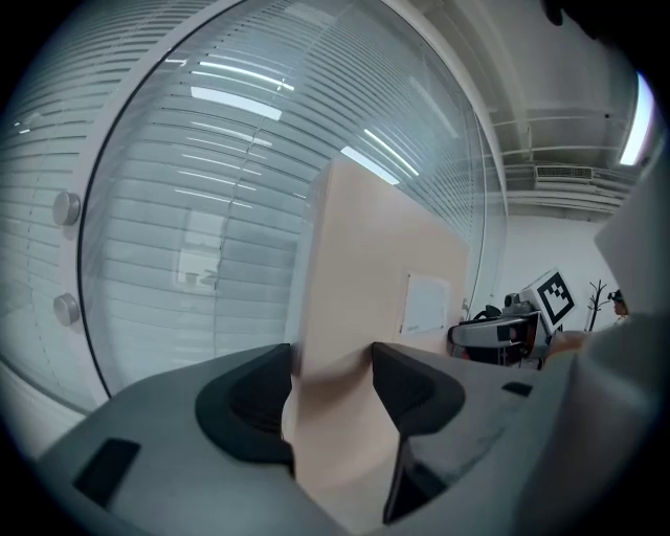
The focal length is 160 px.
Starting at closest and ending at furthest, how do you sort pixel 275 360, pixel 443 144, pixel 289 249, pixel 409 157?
pixel 275 360, pixel 289 249, pixel 409 157, pixel 443 144

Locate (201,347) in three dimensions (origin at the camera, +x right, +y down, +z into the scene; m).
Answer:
(-0.157, 0.094, 0.141)

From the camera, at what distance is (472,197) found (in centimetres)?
52.7

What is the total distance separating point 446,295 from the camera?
136 millimetres

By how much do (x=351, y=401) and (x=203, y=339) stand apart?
0.564 ft

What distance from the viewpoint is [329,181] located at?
0.081m

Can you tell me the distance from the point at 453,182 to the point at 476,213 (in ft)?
1.085

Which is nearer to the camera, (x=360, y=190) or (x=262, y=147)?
(x=360, y=190)

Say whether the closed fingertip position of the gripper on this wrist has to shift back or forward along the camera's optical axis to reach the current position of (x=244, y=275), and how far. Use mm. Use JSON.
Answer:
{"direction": "forward", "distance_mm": 53}

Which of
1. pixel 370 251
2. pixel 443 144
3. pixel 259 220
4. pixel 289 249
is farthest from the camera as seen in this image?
pixel 443 144

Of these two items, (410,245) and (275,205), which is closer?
(410,245)

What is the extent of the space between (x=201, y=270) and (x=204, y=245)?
0.027m

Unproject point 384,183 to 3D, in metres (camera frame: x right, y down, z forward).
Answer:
(0.033, -0.056, 0.096)

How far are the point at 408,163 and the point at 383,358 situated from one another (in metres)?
0.360

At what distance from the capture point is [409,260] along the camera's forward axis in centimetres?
10.9

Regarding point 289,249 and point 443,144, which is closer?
point 289,249

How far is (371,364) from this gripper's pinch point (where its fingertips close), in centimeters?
2.5

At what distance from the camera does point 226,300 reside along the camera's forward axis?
0.509 ft

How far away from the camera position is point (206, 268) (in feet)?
0.458

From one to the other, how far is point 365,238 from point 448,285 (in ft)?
0.355

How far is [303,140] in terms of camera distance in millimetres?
170

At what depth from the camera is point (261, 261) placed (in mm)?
171

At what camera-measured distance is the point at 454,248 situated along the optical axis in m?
0.137

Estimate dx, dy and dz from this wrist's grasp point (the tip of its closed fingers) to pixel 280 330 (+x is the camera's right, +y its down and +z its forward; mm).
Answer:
(-81, 30, 85)

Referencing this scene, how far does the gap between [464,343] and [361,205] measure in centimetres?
20.0

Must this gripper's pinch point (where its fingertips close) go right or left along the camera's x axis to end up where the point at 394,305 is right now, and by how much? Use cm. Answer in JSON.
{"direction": "right", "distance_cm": 3.3}

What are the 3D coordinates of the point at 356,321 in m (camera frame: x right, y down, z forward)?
(0.013, 0.033, 0.093)
